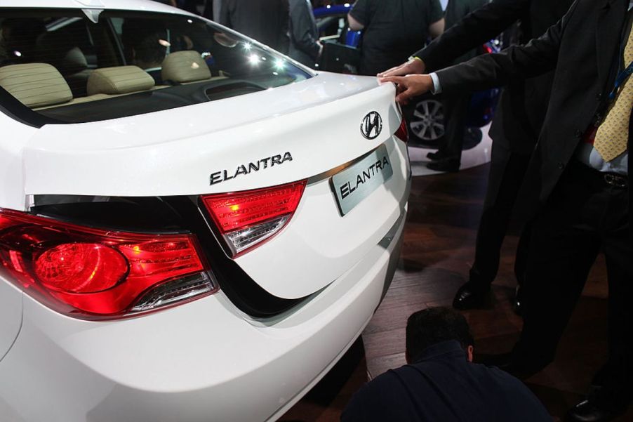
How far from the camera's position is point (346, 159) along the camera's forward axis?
3.61 feet

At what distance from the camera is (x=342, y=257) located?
111 centimetres

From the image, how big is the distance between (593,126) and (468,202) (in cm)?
204

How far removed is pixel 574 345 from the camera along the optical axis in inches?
75.0

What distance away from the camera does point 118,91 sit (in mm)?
1540

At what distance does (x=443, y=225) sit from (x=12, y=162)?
252 cm

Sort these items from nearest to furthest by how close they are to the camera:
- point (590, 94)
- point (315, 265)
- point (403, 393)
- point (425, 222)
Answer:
1. point (403, 393)
2. point (315, 265)
3. point (590, 94)
4. point (425, 222)

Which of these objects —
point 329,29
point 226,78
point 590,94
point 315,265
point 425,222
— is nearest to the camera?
point 315,265

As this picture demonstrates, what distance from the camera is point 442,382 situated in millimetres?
812

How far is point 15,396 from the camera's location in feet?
2.96

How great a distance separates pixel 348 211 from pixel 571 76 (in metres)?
0.78

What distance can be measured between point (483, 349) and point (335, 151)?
49.4 inches

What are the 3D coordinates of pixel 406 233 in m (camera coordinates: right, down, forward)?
(0.56, 0.14, 2.80)

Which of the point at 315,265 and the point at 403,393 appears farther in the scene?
the point at 315,265

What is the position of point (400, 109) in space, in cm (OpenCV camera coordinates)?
(27, -33, 145)

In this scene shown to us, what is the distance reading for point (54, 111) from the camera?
1.37 metres

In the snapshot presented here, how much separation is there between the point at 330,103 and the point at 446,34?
1037mm

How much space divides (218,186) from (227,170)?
0.12 ft

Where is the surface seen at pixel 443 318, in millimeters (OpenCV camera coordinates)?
(277, 233, 975)

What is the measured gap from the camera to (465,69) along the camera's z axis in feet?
5.12

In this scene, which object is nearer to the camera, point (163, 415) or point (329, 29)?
point (163, 415)

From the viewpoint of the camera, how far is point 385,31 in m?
3.49

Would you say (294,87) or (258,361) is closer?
(258,361)
